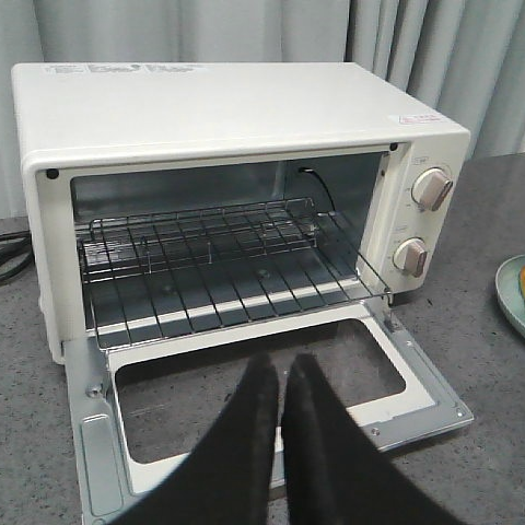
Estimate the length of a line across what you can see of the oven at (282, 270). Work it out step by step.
True size ≈ 34.2 cm
Opposite edges: (41, 295), (432, 255)
Apparent size = √((432 − 41)² + (295 − 255)²) = 393 px
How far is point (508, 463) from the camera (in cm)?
43.0
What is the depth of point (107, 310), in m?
0.454
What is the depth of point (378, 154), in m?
0.478
